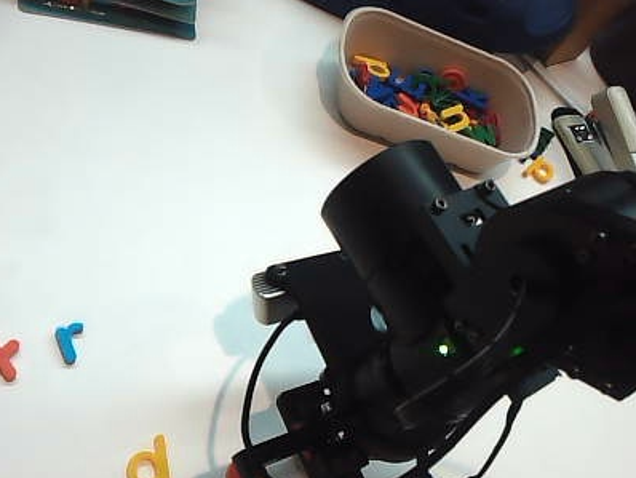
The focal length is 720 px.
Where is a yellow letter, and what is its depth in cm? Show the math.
Pixel: (149, 469)
Opposite edges: (126, 468), (167, 463)
Apparent size = √((167 − 126)² + (468 − 463)²) = 41 px
Real size ≈ 2.3 cm
Distance from the camera = focal length × real size ÷ apparent size = 720 × 2.3 ÷ 41 = 40.4 cm
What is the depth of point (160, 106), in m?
0.544
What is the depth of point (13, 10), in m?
0.530
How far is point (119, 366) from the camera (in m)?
0.445
